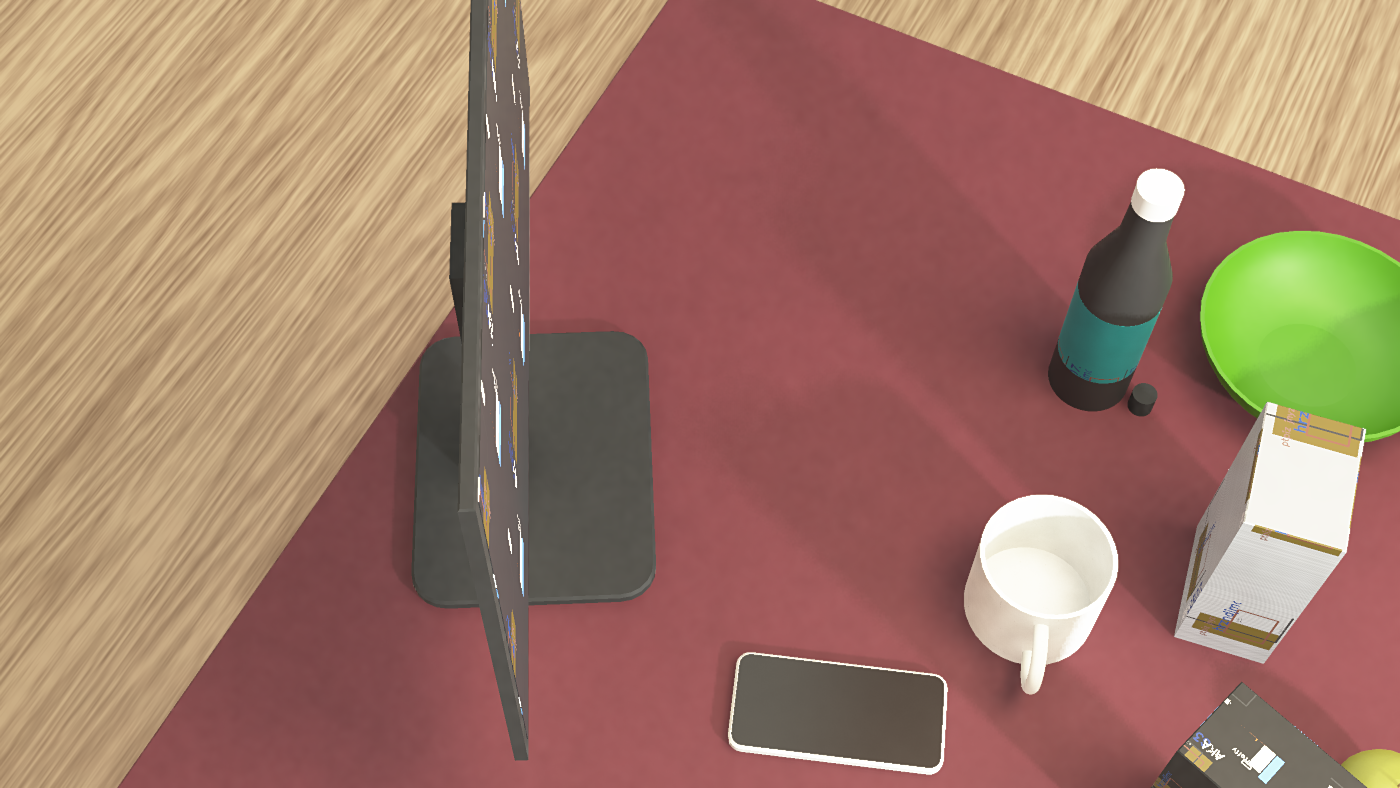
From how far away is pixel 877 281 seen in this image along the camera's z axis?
4.477ft

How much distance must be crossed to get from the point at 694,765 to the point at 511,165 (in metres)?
0.410

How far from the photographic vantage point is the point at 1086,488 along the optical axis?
127.3cm

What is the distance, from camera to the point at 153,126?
7.746 ft

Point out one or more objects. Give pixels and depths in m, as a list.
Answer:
- phone [838, 713]: 1.174 m
- bowl [1308, 328]: 1.342 m

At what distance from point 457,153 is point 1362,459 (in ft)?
4.522

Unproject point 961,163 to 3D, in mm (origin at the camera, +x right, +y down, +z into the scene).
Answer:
(212, -187, 1426)

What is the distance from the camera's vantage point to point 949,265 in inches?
54.07

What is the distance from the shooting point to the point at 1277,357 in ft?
4.357

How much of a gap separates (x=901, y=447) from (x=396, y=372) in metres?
1.022

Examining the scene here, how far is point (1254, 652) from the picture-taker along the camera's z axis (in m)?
1.194

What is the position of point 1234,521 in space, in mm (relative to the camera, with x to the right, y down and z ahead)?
(334, 80, 1099)

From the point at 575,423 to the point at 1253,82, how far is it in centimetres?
149.3

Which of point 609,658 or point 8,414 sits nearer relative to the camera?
point 609,658

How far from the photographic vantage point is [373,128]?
7.755 ft

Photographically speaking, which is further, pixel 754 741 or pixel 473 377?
pixel 754 741

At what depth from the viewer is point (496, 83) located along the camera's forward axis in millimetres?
973

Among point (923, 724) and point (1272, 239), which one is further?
point (1272, 239)
